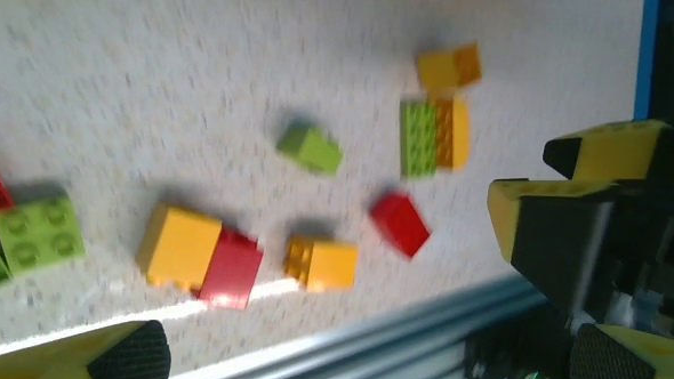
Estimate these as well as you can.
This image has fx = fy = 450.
Check the distance from my fingertips to the yellow lego near 178,242. Use a full sentence.
Measured at the fingertips, my distance to the yellow lego near 178,242 is 184 millimetres.
How far is the red lego near 394,216 from the end effector fingertips? Use a full sentence.
The Euclidean distance from the gripper fingertips to the red lego near 394,216 is 259 millimetres.
The green brick near 39,234, relative to the gripper: left side or right side? Use a full sentence.
Relative to my fingers, the green brick near 39,234 is on my left.
Is the gripper going to be short of the green brick near 39,234 even after moving 200 millimetres in the direction it points? True or false?
False.
